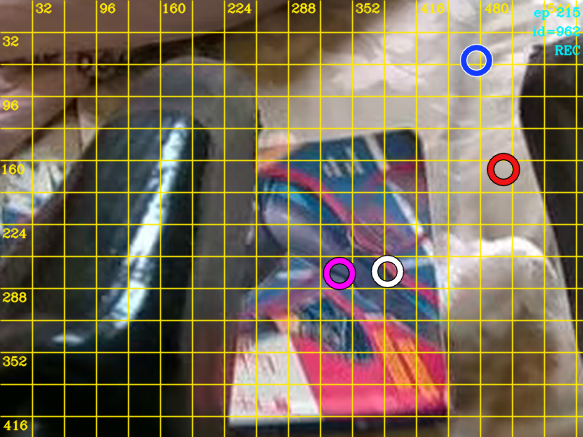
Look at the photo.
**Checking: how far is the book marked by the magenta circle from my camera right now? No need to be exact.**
Close to 15 inches.

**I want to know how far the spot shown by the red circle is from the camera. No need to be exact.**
That's 17 inches.

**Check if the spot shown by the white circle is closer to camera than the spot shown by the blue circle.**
yes

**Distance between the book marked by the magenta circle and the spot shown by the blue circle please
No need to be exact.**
Just about 7 inches.

